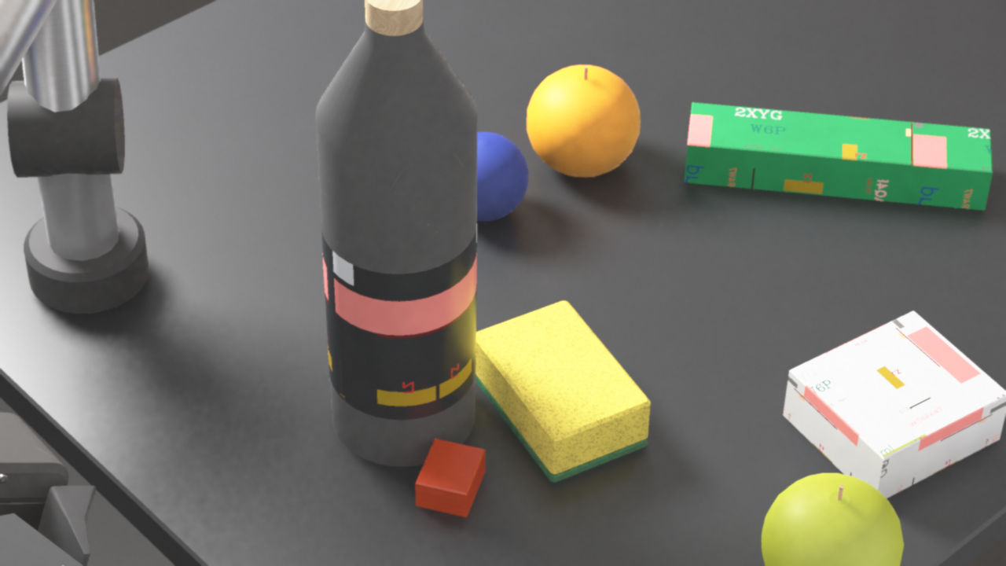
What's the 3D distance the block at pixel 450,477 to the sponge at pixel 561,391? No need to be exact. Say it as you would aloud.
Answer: Nine centimetres
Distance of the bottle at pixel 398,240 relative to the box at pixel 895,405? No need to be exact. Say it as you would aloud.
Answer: Thirty-two centimetres
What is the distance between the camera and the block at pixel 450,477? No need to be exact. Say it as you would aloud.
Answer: One hundred thirty centimetres
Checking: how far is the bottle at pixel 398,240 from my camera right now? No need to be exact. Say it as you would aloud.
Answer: One hundred twenty-one centimetres
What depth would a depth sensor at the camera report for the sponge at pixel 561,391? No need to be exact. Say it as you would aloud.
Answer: One hundred thirty-three centimetres
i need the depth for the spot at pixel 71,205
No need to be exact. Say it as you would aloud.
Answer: One hundred thirty-eight centimetres
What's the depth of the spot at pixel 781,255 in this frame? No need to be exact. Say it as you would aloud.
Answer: One hundred forty-eight centimetres
